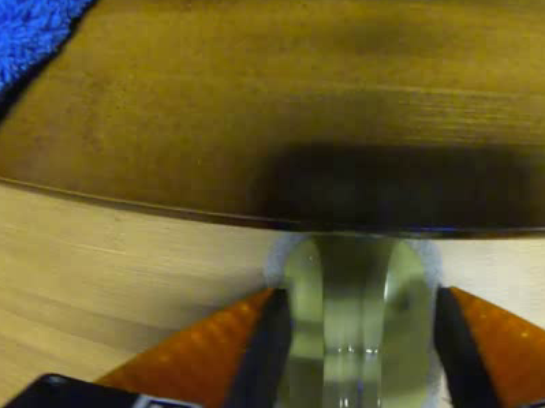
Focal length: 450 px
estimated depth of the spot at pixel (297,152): 9 centimetres
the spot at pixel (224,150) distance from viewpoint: 9 centimetres
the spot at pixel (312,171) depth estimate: 9 centimetres
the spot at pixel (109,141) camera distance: 9 centimetres
